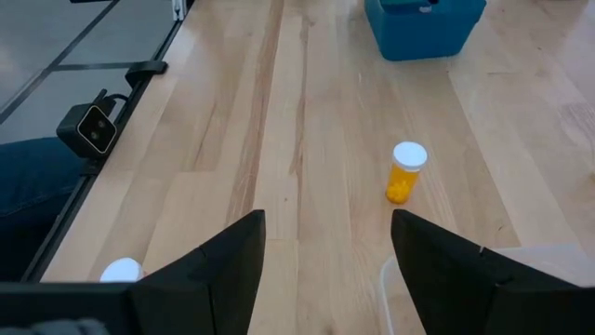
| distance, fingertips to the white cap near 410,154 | 16 centimetres |
